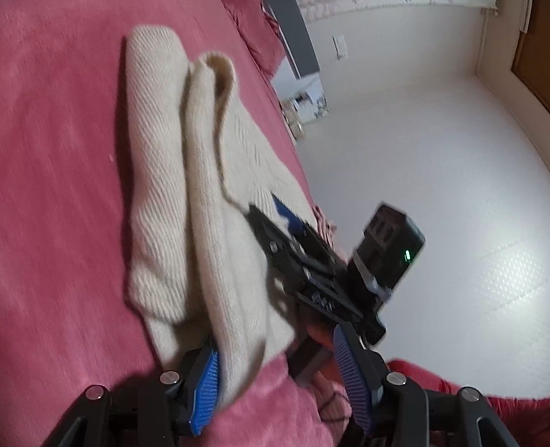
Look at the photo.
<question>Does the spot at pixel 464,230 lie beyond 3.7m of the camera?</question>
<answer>No</answer>
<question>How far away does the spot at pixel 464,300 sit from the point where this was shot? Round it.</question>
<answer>The camera is 1.4m from the spot at pixel 464,300.</answer>
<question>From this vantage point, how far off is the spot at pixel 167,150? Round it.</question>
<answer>About 0.1m.</answer>
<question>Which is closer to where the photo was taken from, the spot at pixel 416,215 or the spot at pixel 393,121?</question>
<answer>The spot at pixel 416,215 sits closer.</answer>
